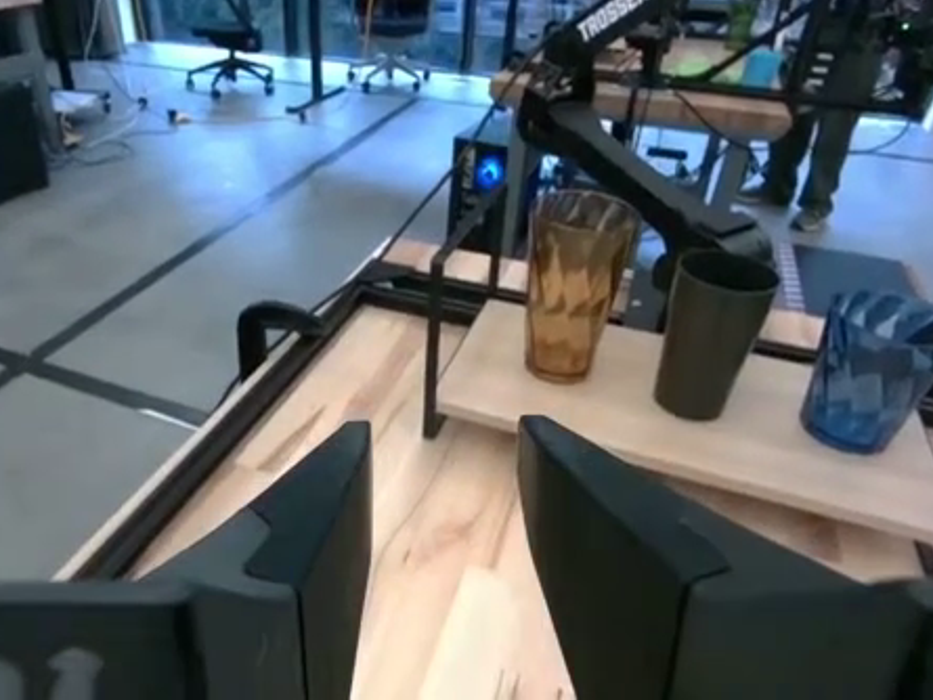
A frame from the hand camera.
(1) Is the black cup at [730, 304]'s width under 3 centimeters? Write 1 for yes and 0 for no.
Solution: 0
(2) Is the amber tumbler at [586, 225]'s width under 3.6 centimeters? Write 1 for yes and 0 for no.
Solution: 0
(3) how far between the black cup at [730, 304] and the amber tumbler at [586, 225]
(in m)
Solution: roughly 0.137 meters
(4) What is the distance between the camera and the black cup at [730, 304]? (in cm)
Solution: roughly 52.0 centimeters
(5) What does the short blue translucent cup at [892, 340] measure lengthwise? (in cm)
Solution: roughly 13.5 centimeters
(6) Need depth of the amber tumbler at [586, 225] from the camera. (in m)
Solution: roughly 0.595 meters
